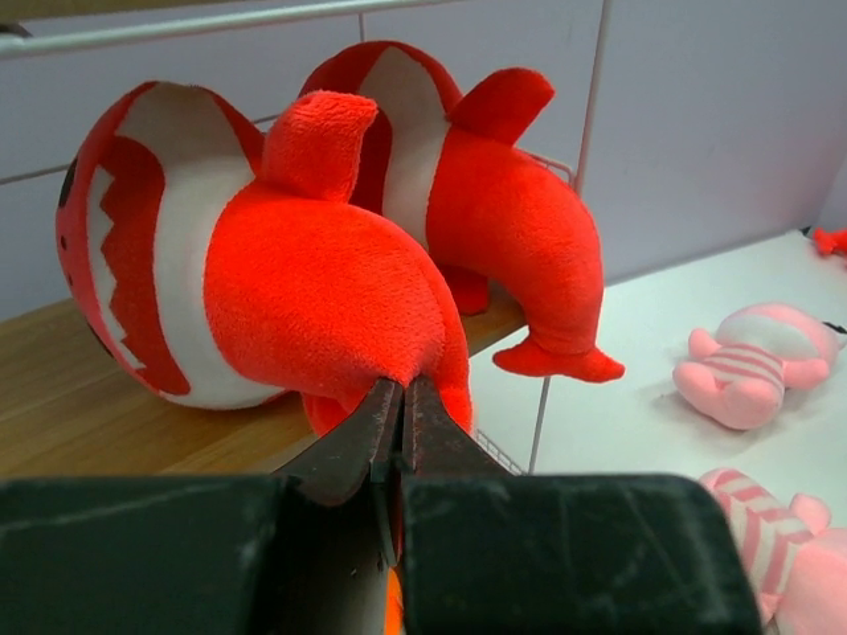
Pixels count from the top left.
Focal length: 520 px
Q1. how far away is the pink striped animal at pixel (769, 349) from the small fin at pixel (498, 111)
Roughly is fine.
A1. roughly 45 cm

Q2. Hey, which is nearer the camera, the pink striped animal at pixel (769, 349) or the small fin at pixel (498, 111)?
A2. That's the small fin.

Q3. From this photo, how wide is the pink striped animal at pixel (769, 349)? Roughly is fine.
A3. My estimate is 15 cm.

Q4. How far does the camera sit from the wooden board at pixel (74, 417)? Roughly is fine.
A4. About 23 cm from the camera.

